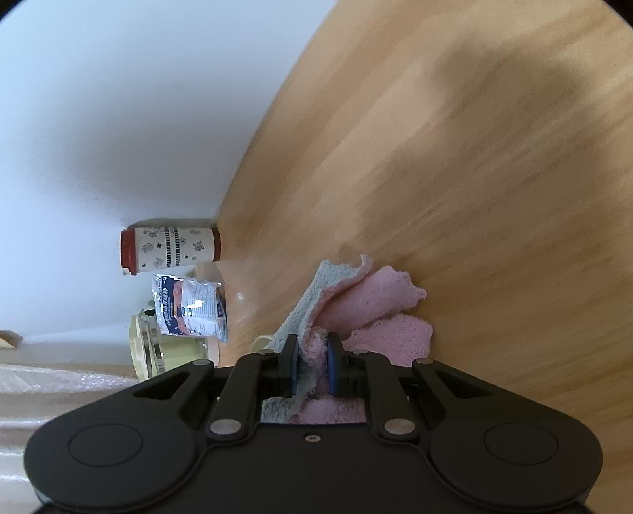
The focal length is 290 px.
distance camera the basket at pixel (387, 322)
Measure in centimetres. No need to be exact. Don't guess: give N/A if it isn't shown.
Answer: N/A
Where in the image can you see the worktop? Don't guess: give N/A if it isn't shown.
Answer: (475, 178)
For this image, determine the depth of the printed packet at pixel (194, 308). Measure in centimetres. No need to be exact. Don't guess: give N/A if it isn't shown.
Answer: Maybe 52 cm.
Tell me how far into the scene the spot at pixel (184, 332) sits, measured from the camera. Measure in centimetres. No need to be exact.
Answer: Somewhere near 55 cm.
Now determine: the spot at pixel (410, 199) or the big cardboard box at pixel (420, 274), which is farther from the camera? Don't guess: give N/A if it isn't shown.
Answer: N/A
